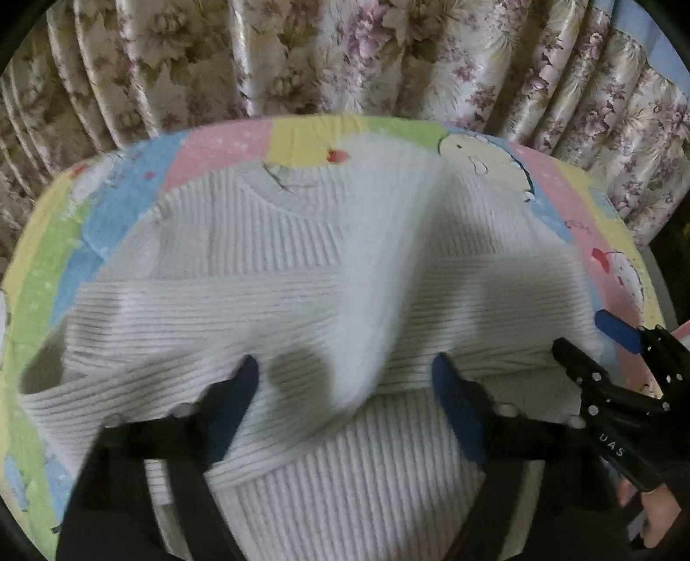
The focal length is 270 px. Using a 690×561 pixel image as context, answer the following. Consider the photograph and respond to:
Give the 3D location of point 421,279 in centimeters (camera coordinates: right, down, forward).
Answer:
(5.3, -0.1, 18.2)

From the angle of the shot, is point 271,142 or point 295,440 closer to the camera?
point 295,440

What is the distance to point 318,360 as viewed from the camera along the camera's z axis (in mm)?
148

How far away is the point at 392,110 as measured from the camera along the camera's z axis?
1.489ft

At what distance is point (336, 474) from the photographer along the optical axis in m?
0.115

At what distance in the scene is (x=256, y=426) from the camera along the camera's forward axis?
125mm

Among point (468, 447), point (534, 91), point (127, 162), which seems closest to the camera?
point (468, 447)

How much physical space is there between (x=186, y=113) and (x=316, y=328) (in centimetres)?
53.7

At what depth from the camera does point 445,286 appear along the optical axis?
18.0cm

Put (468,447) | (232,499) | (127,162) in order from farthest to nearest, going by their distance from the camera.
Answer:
(127,162)
(232,499)
(468,447)

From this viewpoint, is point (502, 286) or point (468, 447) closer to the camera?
point (468, 447)

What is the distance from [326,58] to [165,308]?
0.524 meters

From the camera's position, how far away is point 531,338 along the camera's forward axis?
160mm

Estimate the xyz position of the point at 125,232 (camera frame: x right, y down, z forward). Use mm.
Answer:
(-207, -46, 188)

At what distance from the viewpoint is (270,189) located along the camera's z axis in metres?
0.211

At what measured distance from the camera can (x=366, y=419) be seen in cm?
13.3

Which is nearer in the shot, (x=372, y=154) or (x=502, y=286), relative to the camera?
(x=502, y=286)

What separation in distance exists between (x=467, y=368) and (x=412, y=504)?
89 mm

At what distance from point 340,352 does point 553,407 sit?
0.535ft

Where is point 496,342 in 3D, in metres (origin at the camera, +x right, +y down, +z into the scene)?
(0.103, 0.042, 0.159)

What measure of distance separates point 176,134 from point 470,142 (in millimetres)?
394

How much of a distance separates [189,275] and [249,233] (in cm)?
5.4

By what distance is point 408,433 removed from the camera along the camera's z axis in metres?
0.129
